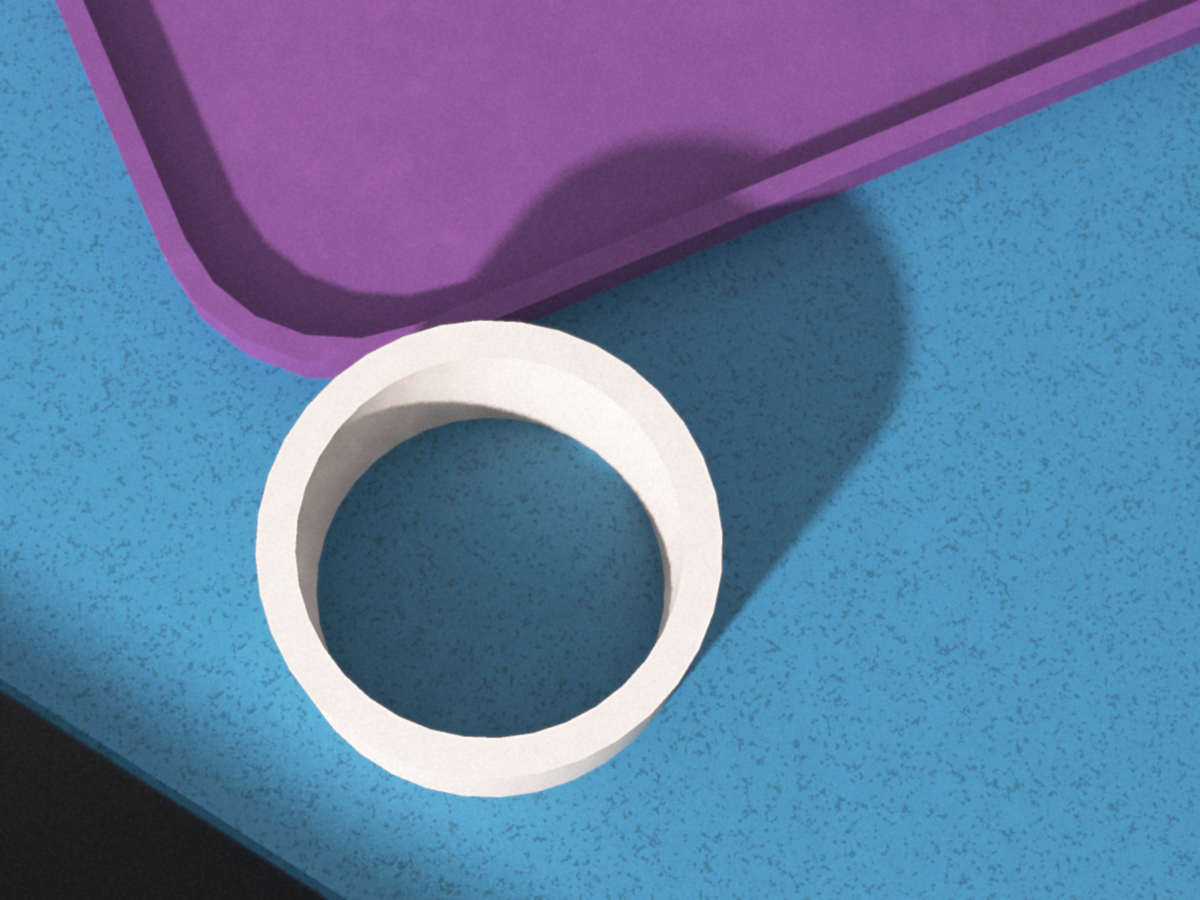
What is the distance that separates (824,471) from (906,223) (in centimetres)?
6.2

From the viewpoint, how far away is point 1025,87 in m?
0.470

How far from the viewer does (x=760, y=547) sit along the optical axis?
0.455 m

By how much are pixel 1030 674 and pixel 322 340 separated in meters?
0.171

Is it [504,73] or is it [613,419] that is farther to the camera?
[504,73]

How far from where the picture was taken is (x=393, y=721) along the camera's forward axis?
0.394 m

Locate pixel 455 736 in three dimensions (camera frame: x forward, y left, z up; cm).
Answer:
(39.4, 2.8, -5.5)

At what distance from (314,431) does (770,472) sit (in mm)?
108

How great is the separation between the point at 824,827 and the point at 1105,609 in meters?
0.080

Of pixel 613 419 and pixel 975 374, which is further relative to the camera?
pixel 975 374

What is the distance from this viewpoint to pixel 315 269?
0.462 meters

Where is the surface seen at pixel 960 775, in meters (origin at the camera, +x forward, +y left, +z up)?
(0.445, -0.078, -0.070)

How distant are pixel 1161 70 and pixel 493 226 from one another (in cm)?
16.3

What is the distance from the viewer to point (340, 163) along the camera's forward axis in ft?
1.537

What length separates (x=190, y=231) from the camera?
1.519 ft

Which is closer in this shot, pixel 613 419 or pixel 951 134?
pixel 613 419

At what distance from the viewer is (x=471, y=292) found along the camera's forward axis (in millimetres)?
463

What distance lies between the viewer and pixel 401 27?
477mm

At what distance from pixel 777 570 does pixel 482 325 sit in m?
0.090

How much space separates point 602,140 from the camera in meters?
0.473

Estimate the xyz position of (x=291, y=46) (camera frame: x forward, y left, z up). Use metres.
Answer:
(0.475, 0.071, 0.093)
